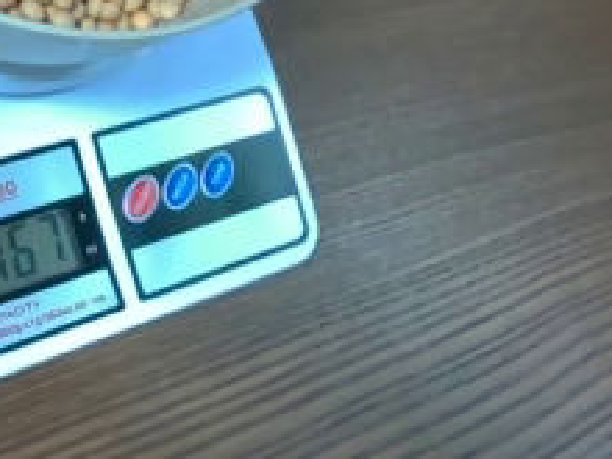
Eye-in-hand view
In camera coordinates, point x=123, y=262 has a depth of 280 mm.
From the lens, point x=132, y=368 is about 291 mm away.
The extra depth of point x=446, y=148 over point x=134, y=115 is 91 mm.
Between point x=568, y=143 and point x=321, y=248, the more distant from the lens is point x=568, y=143.
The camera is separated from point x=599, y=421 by 390 mm.
